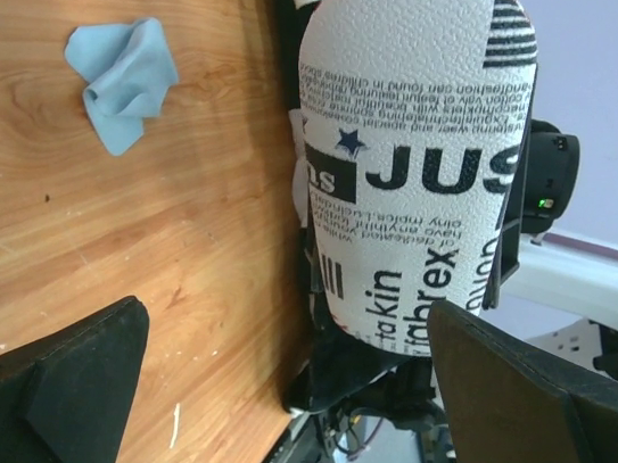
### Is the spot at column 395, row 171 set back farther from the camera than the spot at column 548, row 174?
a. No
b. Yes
a

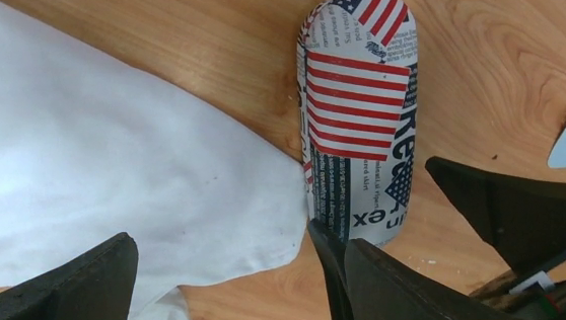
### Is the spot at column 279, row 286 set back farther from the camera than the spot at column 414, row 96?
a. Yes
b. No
a

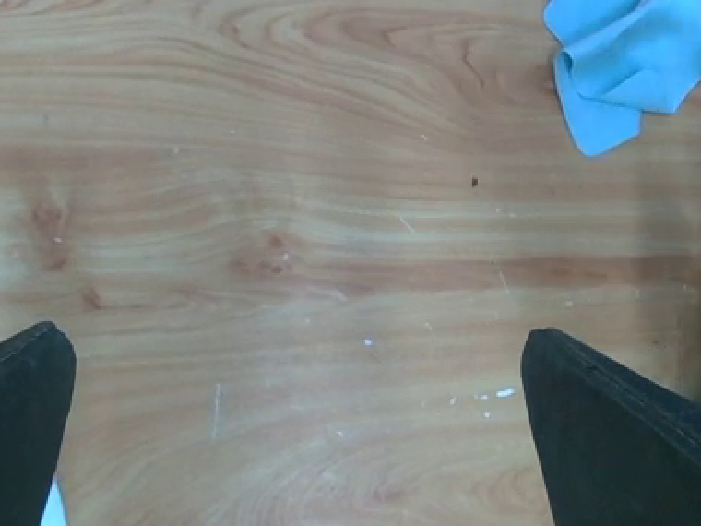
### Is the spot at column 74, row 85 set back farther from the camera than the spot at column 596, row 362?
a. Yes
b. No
a

